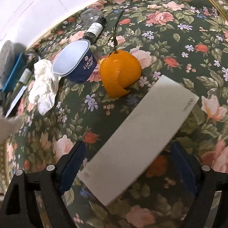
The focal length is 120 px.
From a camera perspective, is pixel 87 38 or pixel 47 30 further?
pixel 47 30

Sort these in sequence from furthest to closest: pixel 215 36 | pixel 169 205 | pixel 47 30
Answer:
pixel 47 30 → pixel 215 36 → pixel 169 205

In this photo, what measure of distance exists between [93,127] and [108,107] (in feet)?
0.105

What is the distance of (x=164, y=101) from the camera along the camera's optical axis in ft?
0.386

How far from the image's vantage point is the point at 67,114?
172 millimetres

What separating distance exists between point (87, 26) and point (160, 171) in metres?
0.320

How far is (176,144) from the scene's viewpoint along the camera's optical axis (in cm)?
9.2

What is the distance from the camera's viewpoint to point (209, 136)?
0.092 m

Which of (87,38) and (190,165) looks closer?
(190,165)

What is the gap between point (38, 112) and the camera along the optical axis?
20.9 centimetres

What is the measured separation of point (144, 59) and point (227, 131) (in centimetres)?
13.8

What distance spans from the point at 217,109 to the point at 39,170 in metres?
0.280

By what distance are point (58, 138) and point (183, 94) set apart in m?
0.177

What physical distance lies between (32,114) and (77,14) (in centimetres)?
29.1

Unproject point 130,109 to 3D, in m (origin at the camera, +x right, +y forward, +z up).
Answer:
(0.018, 0.136, 0.005)

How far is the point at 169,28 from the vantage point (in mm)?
148

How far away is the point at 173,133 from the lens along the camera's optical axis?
106mm

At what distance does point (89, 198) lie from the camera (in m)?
0.124

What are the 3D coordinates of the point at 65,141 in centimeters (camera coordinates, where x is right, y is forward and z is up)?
(-6.9, 16.0, -3.9)

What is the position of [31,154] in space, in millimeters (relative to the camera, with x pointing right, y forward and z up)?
(-168, 191, -80)

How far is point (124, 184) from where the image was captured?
0.366 ft

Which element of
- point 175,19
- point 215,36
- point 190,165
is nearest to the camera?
point 190,165

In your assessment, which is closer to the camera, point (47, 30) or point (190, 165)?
point (190, 165)
